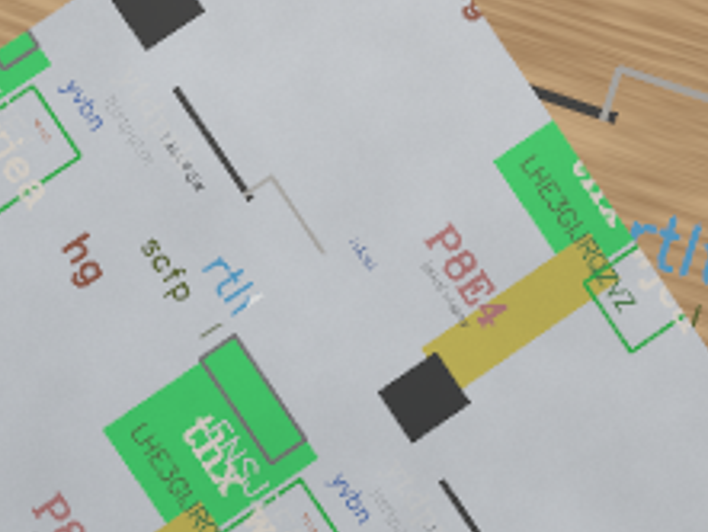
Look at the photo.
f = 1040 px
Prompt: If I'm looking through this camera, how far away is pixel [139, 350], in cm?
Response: Around 22.8 cm.

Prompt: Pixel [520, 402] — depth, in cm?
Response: 24.9 cm from the camera.

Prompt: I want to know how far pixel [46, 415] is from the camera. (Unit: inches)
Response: I'd say 8.8 in.

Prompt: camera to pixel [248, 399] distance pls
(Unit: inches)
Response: Its depth is about 9.2 in.

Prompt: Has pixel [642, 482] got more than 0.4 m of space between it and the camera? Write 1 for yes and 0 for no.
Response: 0

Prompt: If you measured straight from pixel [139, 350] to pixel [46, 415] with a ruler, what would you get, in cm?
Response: About 2.5 cm apart.

